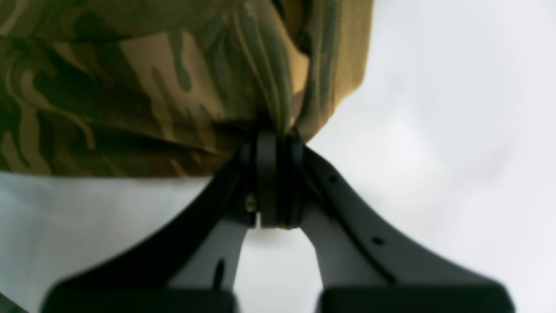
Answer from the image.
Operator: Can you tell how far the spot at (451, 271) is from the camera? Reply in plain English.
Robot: 2.0 in from the camera.
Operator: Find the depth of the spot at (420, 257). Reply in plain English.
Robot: 2.1 in.
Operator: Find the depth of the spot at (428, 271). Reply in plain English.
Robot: That's 1.9 in.
